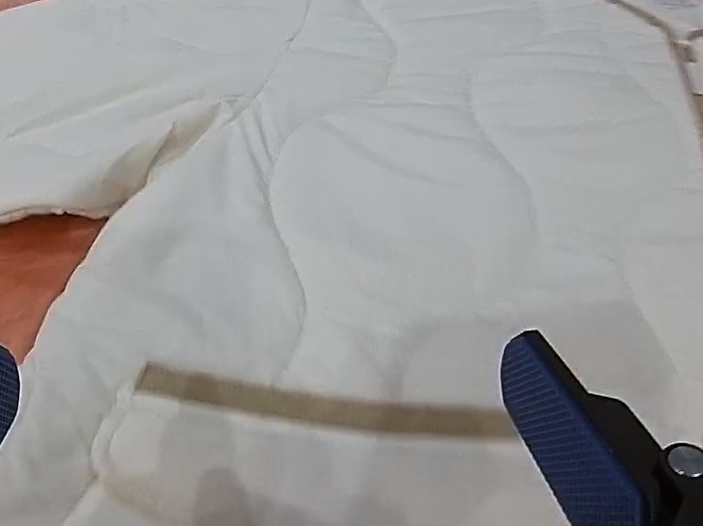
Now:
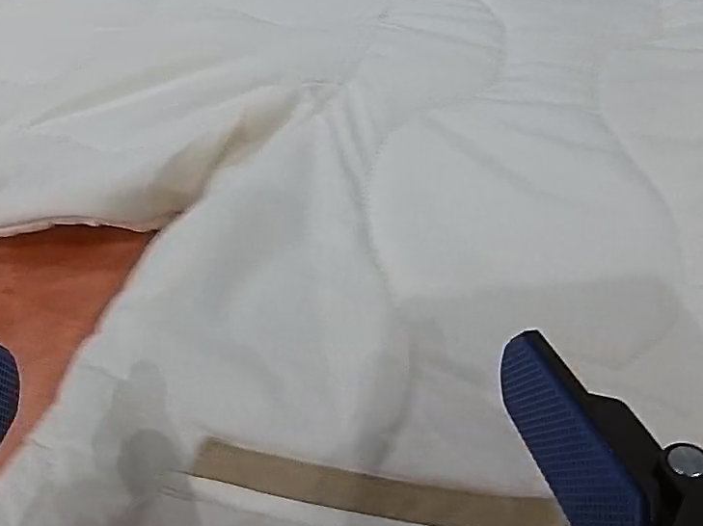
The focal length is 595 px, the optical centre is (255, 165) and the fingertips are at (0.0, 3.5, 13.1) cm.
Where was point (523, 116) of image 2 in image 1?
[401, 115]
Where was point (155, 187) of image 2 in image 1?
[108, 181]
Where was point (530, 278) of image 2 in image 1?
[397, 239]
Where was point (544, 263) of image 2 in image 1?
[410, 227]
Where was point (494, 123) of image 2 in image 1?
[376, 122]
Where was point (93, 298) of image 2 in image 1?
[59, 272]
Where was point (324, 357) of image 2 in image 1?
[236, 300]
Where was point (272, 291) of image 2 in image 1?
[195, 255]
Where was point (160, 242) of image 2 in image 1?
[109, 226]
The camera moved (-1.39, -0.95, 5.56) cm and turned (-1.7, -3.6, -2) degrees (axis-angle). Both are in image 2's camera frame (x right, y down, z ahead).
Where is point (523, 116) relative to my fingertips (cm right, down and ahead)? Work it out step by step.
Match in image 1: (401, 115)
Lens distortion: too large to triangulate
Depth ≈ 19.7 cm
Right of the camera ≈ 9.6 cm
Down from the camera ≈ -1.8 cm
From the fingertips = (right, down, depth) - fingertips = (9.6, -1.8, 19.7) - (0.0, 3.5, 13.1) = (9.6, -5.3, 6.6) cm
Would closing now pinch that exact spot? no
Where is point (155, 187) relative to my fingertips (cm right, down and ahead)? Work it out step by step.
Match in image 1: (108, 181)
Lens distortion: small
Corrected for the turn = (108, 181) rotated by (1.7, 3.6, 2) degrees = (147, 159)
Parallax in y = 159 - 187 = -28 px
Pixels from centre = 159 - 165 = -6 px
Depth = (focal length · move down - pixels from centre · move ahead) / parallax = (595 · (-0.95) - (-6) · 5.56) / (-28) = (-565.25 - (-33.36)) / (-28) = -531.89 / (-28) = 19.0 cm
Right of the camera = (x - centre x) · depth / focal length = (155 - 255) · 19.0 / 595 = -3.2 cm
Down from the camera = (y - centre y) · depth / focal length = (187 - 165) · 19.0 / 595 = 0.7 cm
From the fingertips = (right, down, depth) - fingertips = (-3.2, 0.7, 19.0) - (0.0, 3.5, 13.1) = (-3.2, -2.8, 5.9) cm
Would closing now pinch that exact spot? no
